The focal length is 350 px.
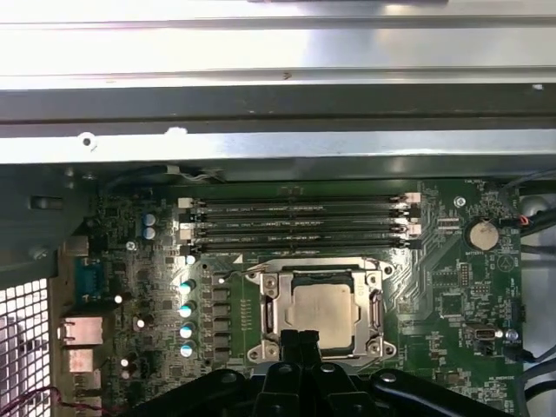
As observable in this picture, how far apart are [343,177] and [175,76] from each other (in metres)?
0.15

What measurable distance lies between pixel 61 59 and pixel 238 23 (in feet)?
0.45

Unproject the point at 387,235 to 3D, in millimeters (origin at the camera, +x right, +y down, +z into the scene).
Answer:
(76, 16, 236)

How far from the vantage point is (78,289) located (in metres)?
0.22

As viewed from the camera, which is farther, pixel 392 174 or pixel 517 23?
pixel 517 23

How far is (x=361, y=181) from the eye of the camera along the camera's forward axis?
22.9 centimetres

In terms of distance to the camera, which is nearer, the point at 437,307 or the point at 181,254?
the point at 181,254

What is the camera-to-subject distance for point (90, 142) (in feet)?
0.29

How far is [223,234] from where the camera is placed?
234 mm

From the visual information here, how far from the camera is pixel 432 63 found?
26.4 centimetres

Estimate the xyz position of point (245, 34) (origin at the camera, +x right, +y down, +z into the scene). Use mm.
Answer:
(-23, -136, 262)

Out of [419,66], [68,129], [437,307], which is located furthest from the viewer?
[419,66]

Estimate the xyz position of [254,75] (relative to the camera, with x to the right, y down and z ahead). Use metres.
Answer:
(-0.017, -0.105, 0.264)

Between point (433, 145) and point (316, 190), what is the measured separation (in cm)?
14.8

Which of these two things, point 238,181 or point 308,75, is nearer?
point 238,181

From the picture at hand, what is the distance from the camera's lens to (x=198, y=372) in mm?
235

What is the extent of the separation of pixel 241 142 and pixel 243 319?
0.570 ft

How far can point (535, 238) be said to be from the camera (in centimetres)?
25.7

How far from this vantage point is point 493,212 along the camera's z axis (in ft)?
0.79

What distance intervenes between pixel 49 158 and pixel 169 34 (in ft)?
0.69

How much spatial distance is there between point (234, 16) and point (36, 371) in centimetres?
26.7

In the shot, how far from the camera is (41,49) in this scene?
0.26 m

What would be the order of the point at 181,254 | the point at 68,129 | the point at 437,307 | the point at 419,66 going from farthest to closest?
the point at 419,66
the point at 437,307
the point at 181,254
the point at 68,129
